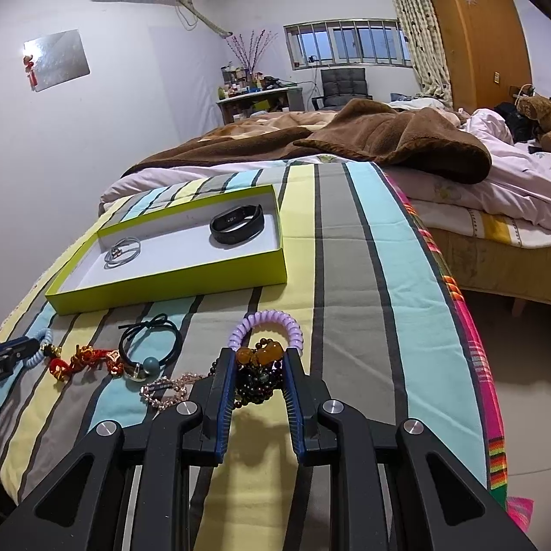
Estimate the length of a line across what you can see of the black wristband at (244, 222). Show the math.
True span ≈ 6.0 cm
Opposite edges: (212, 234), (263, 216)
Span in the image = √((263 - 212)² + (234 - 216)²) = 54 px
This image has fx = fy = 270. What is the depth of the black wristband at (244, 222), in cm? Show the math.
Depth = focal length · true span / span in the image = 270 · 6.0 / 54 = 30.0 cm
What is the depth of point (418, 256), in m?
0.203
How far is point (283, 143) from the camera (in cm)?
76.3
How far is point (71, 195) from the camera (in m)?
1.125
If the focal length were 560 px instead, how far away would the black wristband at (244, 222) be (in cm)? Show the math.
Depth = focal length · true span / span in the image = 560 · 6.0 / 54 = 62.2 cm
